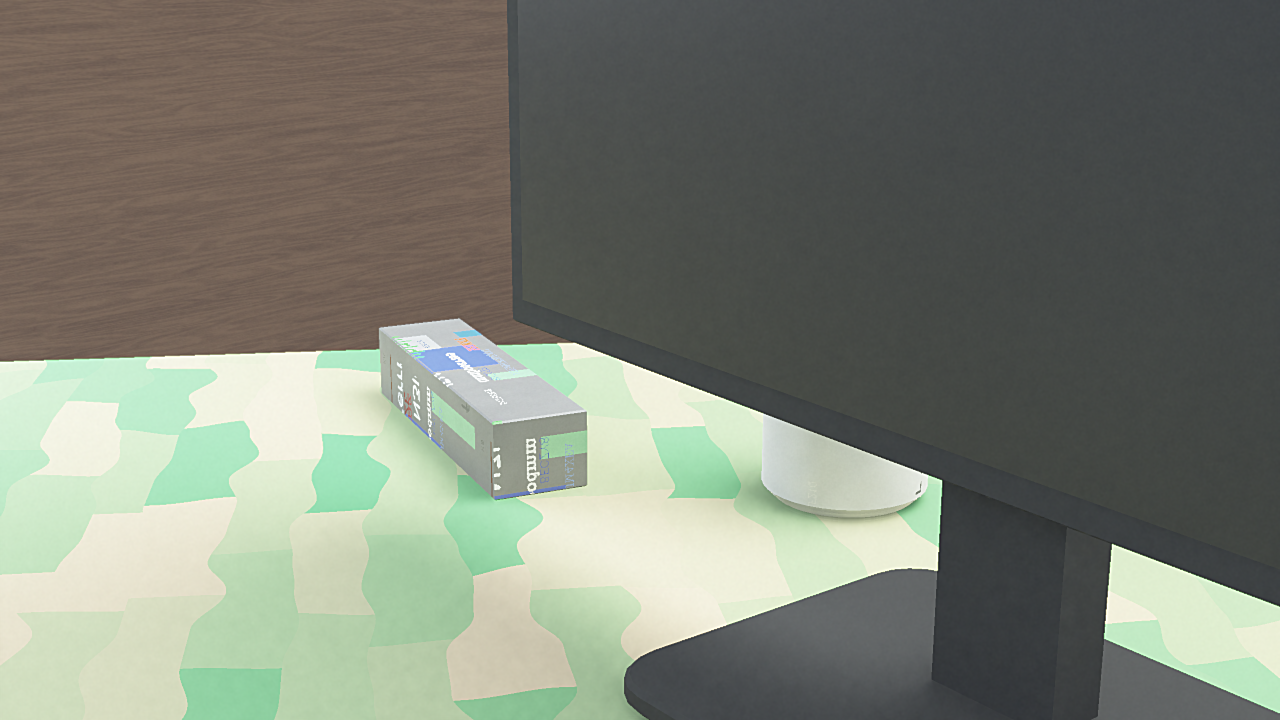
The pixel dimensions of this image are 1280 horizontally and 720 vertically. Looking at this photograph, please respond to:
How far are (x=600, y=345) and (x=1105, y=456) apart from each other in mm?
265

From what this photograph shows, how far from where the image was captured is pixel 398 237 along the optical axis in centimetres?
355.0

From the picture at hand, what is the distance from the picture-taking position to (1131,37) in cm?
51.4

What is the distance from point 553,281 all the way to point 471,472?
0.14 metres

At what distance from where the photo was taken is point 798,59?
2.056ft

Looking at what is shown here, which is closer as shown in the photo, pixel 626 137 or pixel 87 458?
pixel 626 137

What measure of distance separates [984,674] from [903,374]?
110 mm

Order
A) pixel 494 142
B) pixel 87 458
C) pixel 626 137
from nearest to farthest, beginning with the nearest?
pixel 626 137
pixel 87 458
pixel 494 142

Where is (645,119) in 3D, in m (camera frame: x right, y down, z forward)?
(0.002, -0.096, 0.702)

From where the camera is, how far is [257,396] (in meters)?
1.00

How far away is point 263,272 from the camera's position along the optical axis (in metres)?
3.36

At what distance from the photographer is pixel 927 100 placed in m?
0.58

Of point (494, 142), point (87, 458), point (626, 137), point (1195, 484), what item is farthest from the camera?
point (494, 142)

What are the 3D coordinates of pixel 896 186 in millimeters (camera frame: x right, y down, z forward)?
(87, -59, 599)

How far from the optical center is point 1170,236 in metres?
0.52

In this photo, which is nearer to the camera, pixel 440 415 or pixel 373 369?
pixel 440 415

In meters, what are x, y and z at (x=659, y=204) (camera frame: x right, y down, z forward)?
(0.008, -0.062, 0.705)

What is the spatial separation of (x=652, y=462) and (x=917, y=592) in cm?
21.0

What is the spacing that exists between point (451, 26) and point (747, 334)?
2.95 m

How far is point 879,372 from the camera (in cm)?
62.2

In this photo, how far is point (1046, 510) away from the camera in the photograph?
22.53 inches

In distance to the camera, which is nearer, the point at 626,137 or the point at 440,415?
the point at 626,137

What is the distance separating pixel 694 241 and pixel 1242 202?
24.6cm
